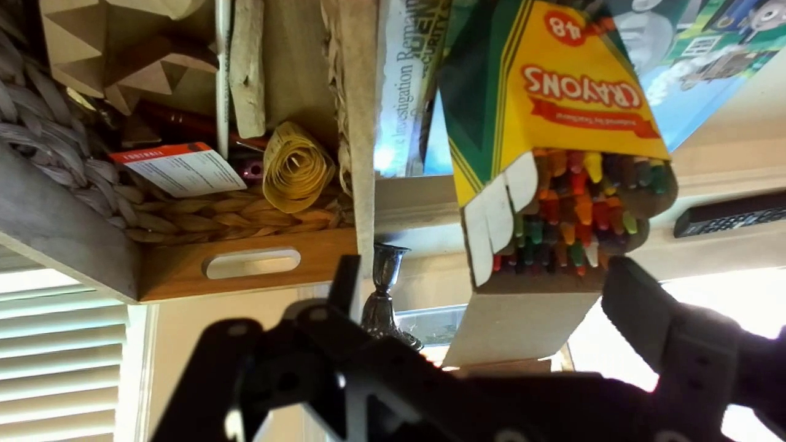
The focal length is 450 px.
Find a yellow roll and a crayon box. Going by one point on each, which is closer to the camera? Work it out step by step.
Yellow roll: at (298, 172), depth ≈ 35.3 cm
Crayon box: at (562, 131), depth ≈ 18.1 cm
Depths: 18.1 < 35.3
Closer: crayon box
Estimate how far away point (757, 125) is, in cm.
45.1
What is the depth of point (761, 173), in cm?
44.9
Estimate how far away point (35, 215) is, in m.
0.24
